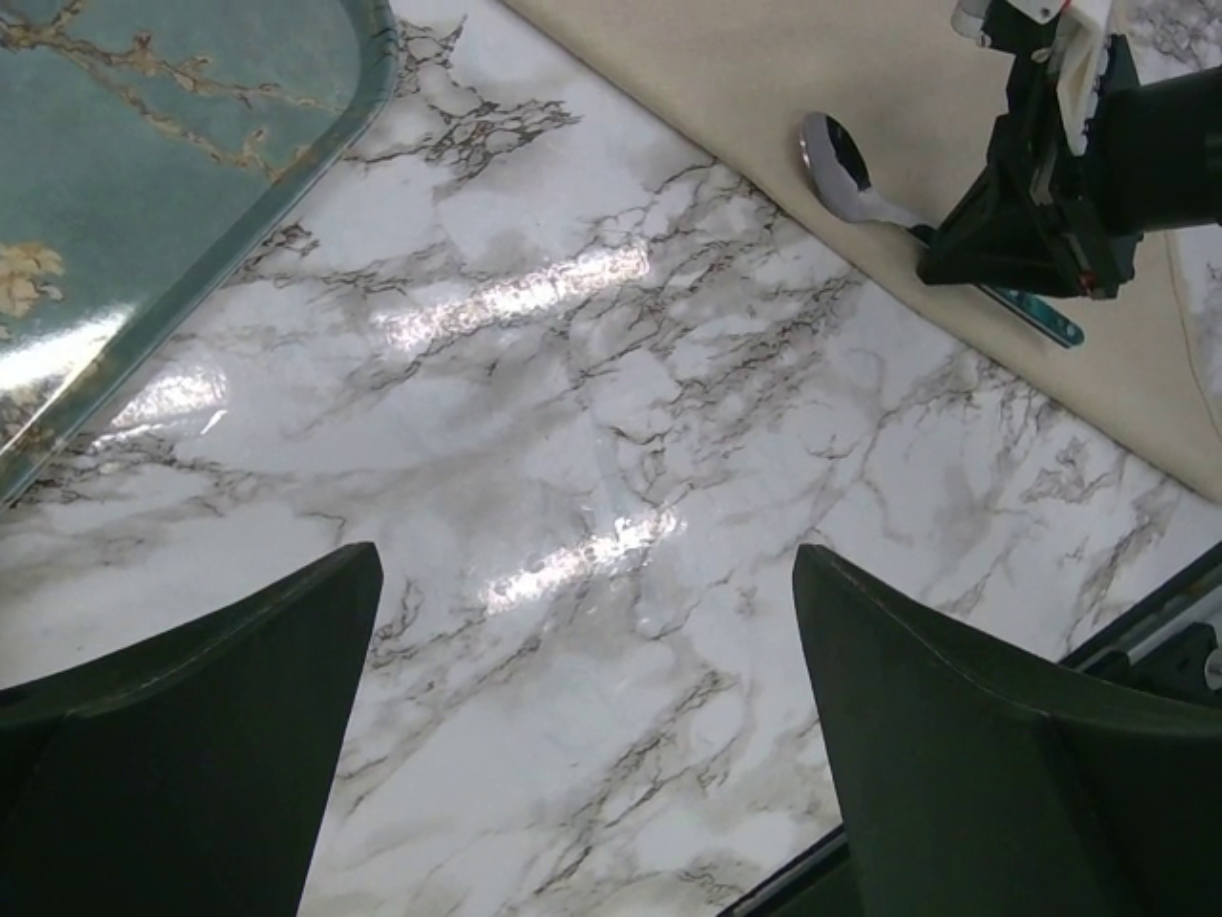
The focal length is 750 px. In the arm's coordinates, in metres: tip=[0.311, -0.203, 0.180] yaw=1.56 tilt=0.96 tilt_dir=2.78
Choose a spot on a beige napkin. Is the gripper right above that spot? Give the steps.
Beige napkin: pixel (732, 71)
Spot straight below the gripper: (417, 517)
Error right in the picture ~ 0.143 m
Error up in the picture ~ 0.207 m
Picture right, in the arm's axes = (cos(yaw), sin(yaw)) = (cos(1.56), sin(1.56)) = (0.011, 1.000)
Picture up, in the arm's axes = (-sin(yaw), cos(yaw)) = (-1.000, 0.011)
Move = error right * picture right + error up * picture up = 0.143 * (0.011, 1.000) + 0.207 * (-1.000, 0.011) = (-0.205, 0.145) m
Goal = tip + move = (0.311, -0.203) + (-0.205, 0.145) = (0.106, -0.058) m
Length of the move = sqrt((-0.205)**2 + 0.145**2) = 0.251 m
Lined up (within 0.02 m)? 0.251 >= 0.02, so no
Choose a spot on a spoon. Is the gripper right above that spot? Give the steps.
Spoon: pixel (837, 170)
Spot straight below the gripper: (417, 517)
Error right in the picture ~ 0.186 m
Error up in the picture ~ 0.159 m
Picture right, in the arm's axes = (cos(yaw), sin(yaw)) = (cos(1.56), sin(1.56)) = (0.011, 1.000)
Picture up, in the arm's axes = (-sin(yaw), cos(yaw)) = (-1.000, 0.011)
Move = error right * picture right + error up * picture up = 0.186 * (0.011, 1.000) + 0.159 * (-1.000, 0.011) = (-0.157, 0.188) m
Goal = tip + move = (0.311, -0.203) + (-0.157, 0.188) = (0.154, -0.015) m
Length of the move = sqrt((-0.157)**2 + 0.188**2) = 0.245 m
Lined up (within 0.02 m)? 0.245 >= 0.02, so no
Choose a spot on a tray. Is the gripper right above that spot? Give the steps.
Tray: pixel (167, 125)
Spot straight below the gripper: (417, 517)
Error right in the picture ~ -0.085 m
Error up in the picture ~ 0.135 m
Picture right, in the arm's axes = (cos(yaw), sin(yaw)) = (cos(1.56), sin(1.56)) = (0.011, 1.000)
Picture up, in the arm's axes = (-sin(yaw), cos(yaw)) = (-1.000, 0.011)
Move = error right * picture right + error up * picture up = -0.085 * (0.011, 1.000) + 0.135 * (-1.000, 0.011) = (-0.136, -0.084) m
Goal = tip + move = (0.311, -0.203) + (-0.136, -0.084) = (0.175, -0.287) m
Length of the move = sqrt((-0.136)**2 + (-0.084)**2) = 0.160 m
Lined up (within 0.02 m)? 0.160 >= 0.02, so no
